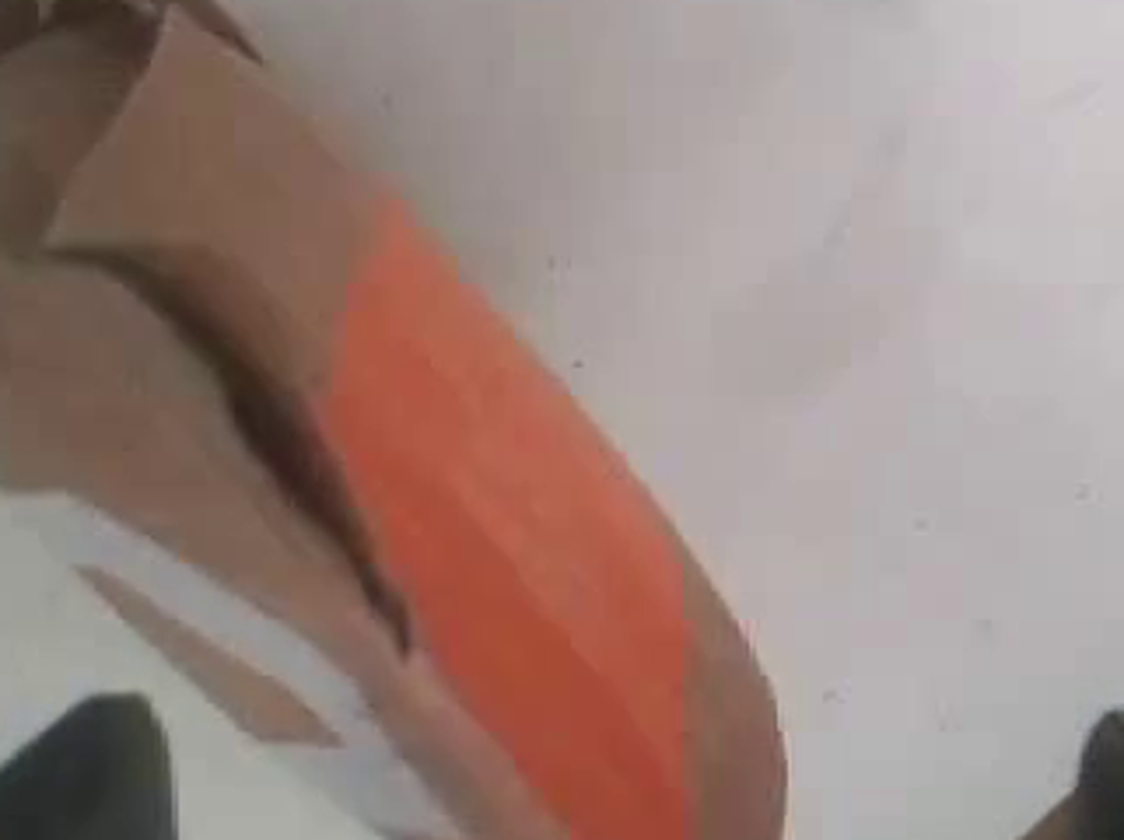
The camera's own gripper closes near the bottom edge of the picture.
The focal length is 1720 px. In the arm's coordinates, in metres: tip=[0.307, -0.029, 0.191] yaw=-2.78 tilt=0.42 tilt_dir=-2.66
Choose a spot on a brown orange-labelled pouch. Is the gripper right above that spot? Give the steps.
Brown orange-labelled pouch: pixel (418, 523)
Where the gripper would land: (489, 676)
Error right in the picture ≈ -0.002 m
Error up in the picture ≈ 0.011 m
Picture right, in the arm's axes = (cos(yaw), sin(yaw)) = (cos(-2.78), sin(-2.78)) = (-0.935, -0.354)
Picture up, in the arm's axes = (-sin(yaw), cos(yaw)) = (0.354, -0.935)
Move = error right · picture right + error up · picture up = -0.002 · (-0.935, -0.354) + 0.011 · (0.354, -0.935) = (0.006, -0.010) m
New position = tip + move = (0.307, -0.029) + (0.006, -0.010) = (0.313, -0.039) m
Distance to move = √(0.006² + (-0.010)²) = 0.012 m
Lined up (within 0.02 m)? 0.012 < 0.02, so yes
